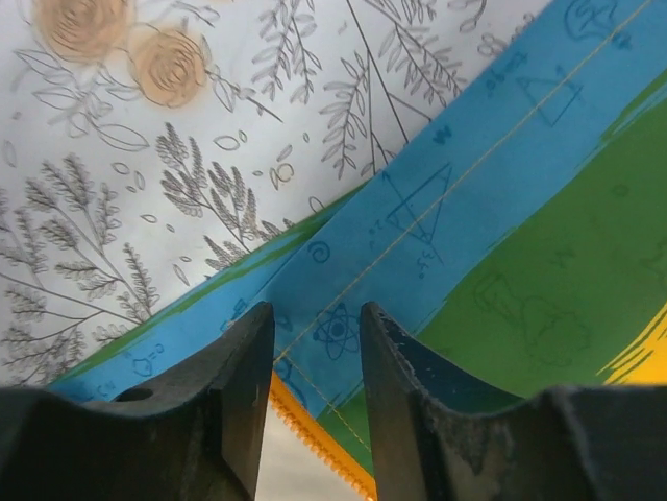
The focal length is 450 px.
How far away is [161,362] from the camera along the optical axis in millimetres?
166

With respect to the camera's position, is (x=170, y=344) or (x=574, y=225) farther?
(x=170, y=344)

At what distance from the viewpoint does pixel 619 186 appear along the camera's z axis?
14.0 centimetres

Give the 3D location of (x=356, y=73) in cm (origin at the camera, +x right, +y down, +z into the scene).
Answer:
(0.8, -5.9, 15.2)

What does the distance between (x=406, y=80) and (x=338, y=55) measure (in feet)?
0.081

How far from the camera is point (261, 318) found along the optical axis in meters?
0.124

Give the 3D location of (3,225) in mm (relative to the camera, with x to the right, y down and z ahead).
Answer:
(-130, -10, 171)

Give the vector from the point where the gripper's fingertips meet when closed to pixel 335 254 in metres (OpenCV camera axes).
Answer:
(0.006, -0.019, 0.002)

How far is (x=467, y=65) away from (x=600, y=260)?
7.5 cm

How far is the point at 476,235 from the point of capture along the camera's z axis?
146 millimetres

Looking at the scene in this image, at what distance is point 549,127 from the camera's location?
14.2 cm

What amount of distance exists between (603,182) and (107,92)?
17.1 centimetres

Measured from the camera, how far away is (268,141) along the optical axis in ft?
0.514

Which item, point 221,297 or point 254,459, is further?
point 221,297

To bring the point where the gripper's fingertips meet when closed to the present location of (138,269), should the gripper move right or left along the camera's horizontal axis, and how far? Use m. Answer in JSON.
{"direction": "left", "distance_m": 0.067}

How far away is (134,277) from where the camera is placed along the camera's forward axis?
16.6 centimetres

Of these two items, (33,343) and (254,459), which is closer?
(254,459)

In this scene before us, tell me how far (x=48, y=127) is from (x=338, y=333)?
0.133m

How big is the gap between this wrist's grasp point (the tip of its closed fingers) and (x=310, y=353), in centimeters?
1.6

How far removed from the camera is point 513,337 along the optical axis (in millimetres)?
146

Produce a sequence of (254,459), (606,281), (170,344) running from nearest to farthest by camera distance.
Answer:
(254,459) → (606,281) → (170,344)

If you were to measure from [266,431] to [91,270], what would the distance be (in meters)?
0.089

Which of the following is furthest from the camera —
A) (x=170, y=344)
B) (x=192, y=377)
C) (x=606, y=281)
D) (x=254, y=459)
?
(x=170, y=344)

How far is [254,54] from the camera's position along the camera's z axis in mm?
155

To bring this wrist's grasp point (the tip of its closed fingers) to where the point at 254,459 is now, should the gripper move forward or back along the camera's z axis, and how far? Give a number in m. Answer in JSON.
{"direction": "back", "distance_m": 0.042}

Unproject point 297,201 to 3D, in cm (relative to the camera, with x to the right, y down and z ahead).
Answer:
(-1.3, -1.7, 15.7)

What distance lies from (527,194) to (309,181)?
0.233 feet
